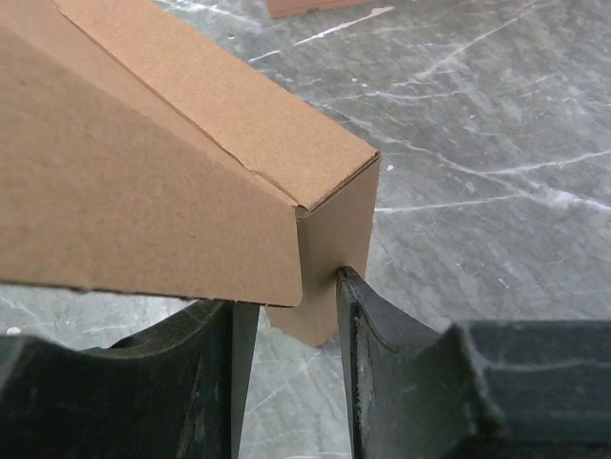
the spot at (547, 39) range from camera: 30.0 centimetres
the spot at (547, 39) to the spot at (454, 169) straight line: 15.2 centimetres
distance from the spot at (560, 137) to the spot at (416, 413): 27.3 centimetres
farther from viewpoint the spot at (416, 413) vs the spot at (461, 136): the spot at (461, 136)
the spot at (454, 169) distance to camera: 25.5 centimetres
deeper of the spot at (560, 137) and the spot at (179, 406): the spot at (560, 137)
